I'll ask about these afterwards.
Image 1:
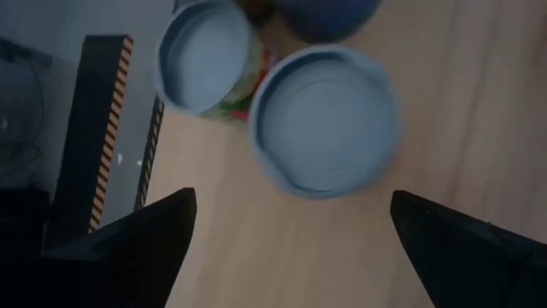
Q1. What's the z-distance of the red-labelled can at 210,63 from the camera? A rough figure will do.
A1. ~0.15 m.

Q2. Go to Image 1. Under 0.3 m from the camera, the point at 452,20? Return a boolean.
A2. True

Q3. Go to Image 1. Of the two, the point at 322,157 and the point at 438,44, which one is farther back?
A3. The point at 438,44.

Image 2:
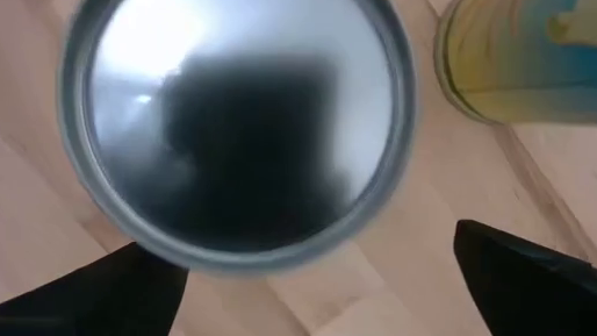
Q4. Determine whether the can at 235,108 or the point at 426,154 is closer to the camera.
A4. The can at 235,108.

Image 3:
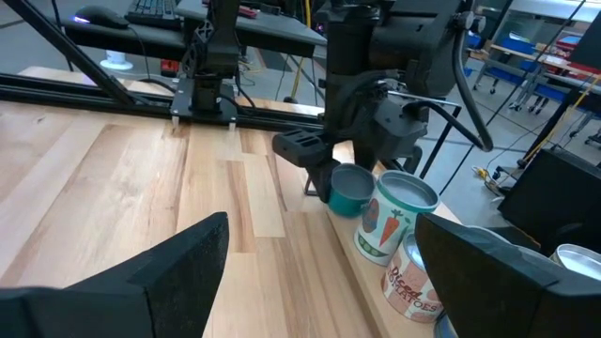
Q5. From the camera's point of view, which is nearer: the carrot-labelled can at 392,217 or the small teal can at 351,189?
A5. The carrot-labelled can.

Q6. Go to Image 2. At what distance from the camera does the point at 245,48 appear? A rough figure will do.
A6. ~0.07 m.

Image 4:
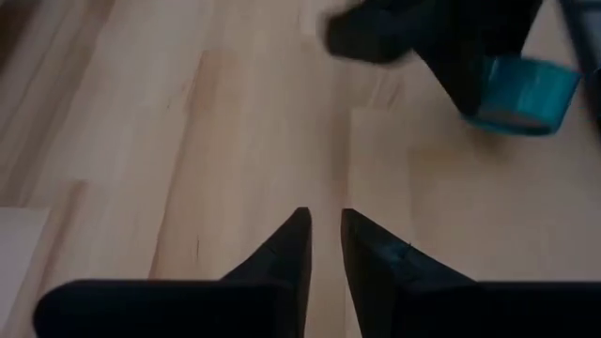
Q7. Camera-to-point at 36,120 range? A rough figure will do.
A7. ~0.27 m.

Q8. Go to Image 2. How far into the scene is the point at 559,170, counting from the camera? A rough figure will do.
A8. ~0.19 m.

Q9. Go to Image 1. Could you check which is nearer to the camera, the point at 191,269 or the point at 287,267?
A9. The point at 287,267.

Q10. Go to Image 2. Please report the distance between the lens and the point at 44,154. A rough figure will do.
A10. ~0.16 m.

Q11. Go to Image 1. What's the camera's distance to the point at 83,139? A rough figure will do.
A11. ~1.66 m.

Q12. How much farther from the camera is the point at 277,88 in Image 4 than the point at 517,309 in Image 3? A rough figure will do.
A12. 0.22 m.

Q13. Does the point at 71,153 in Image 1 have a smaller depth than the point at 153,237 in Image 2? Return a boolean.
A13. False

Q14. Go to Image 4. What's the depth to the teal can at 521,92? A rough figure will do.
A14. ~0.19 m.

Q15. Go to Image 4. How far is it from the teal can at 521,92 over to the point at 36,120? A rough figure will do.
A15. ~0.39 m.

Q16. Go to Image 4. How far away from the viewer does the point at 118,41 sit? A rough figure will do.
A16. ~0.31 m.

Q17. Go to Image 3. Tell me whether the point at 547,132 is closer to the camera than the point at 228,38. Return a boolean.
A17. False

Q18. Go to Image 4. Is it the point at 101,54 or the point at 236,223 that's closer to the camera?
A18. The point at 236,223.

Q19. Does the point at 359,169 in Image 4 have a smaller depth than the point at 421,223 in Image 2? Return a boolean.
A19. False

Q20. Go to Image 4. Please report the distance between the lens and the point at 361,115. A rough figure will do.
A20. ~0.27 m.

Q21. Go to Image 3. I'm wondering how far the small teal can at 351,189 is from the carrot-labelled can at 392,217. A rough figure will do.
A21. ~0.09 m.

